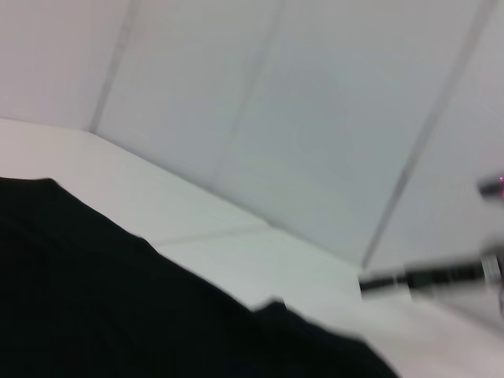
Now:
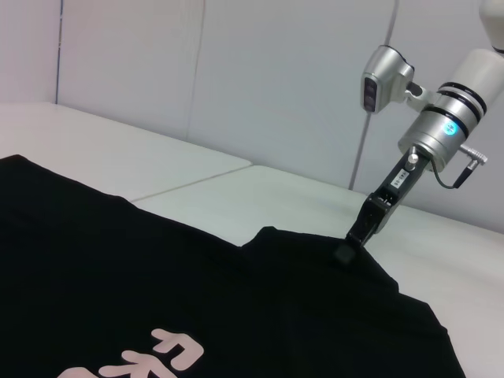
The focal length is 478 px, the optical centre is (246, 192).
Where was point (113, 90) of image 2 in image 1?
[149, 131]
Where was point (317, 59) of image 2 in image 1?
[351, 139]
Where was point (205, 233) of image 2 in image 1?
[222, 292]
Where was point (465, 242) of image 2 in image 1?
[472, 346]
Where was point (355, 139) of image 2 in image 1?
[376, 222]
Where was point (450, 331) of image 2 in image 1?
out of view
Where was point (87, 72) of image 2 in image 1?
[128, 110]
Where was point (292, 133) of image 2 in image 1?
[315, 204]
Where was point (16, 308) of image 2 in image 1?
[36, 339]
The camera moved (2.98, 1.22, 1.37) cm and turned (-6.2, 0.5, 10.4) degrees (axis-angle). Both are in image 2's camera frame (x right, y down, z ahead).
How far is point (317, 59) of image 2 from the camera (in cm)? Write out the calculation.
Same point in image 1: (351, 139)
Lens distortion: small
Corrected for the turn = (351, 139) rotated by (6.2, -0.5, -10.4) degrees = (332, 68)
Shift in x = 332 - 317 = 15 px
Pixels from centre = 332 - 246 = 86 px
Depth = (focal length × move right - pixels from centre × move ahead) / shift = (478 × 2.98 - 86 × 1.37) / 15 = (1424.44 - 117.82) / 15 = 1306.62 / 15 = 87.1 cm
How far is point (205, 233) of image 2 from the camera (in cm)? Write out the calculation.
Same point in image 1: (222, 292)
Lens distortion: small
Corrected for the turn = (222, 292) rotated by (6.2, -0.5, -10.4) degrees = (232, 242)
Shift in x = 232 - 205 = 27 px
Pixels from centre = 232 - 246 = -14 px
Depth = (focal length × move right - pixels from centre × move ahead) / shift = (478 × 2.98 - (-14) × 1.37) / 27 = (1424.44 - (-19.18)) / 27 = 1443.62 / 27 = 53.5 cm
